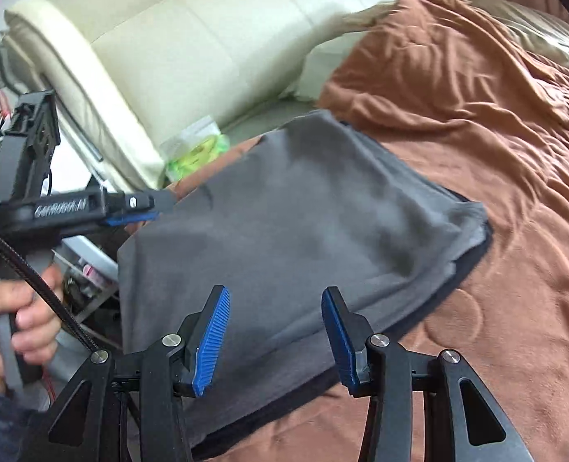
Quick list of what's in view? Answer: Folded dark cloth, brown cover, cream padded furniture, gripper jaws, a hand, another gripper device
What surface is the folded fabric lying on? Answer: A wrinkled brown cover, like a bedspread
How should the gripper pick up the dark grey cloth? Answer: Pinch an edge and lift gently
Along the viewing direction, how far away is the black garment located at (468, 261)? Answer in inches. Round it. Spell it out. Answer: Seven inches
